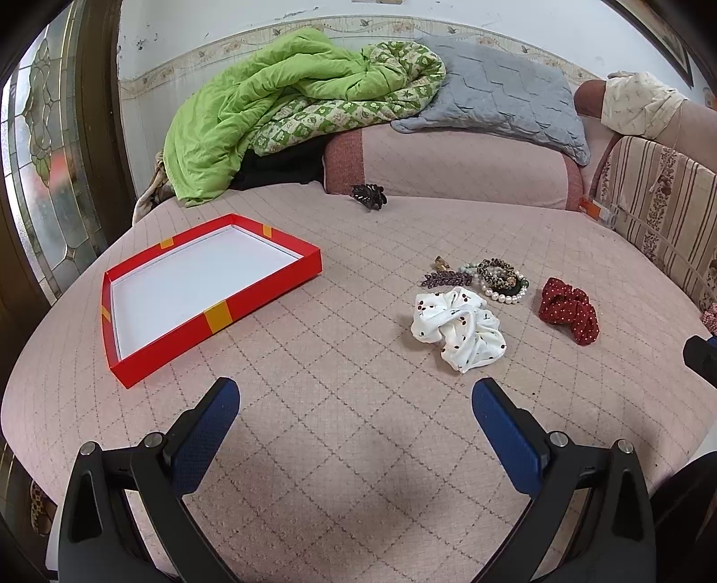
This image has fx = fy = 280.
Between the purple leaf clip seen at column 446, row 280 and the grey pillow seen at column 497, row 94, the one that comes first in depth is the purple leaf clip.
Between the spot at pixel column 373, row 432 and the dark red dotted scrunchie seen at column 569, row 310, the one that comes first in depth is the spot at pixel column 373, row 432.
Between the white cherry-print scrunchie seen at column 460, row 328 and the spot at pixel column 191, row 248, the one that comes first in depth is the white cherry-print scrunchie seen at column 460, row 328.
Between the spot at pixel column 289, row 375 and the pink bolster seen at column 448, row 166, the one that comes first in depth is the spot at pixel column 289, row 375.
Between the green quilt seen at column 268, row 108 and the spot at pixel column 344, row 227, the one that comes first in depth is the spot at pixel column 344, row 227.
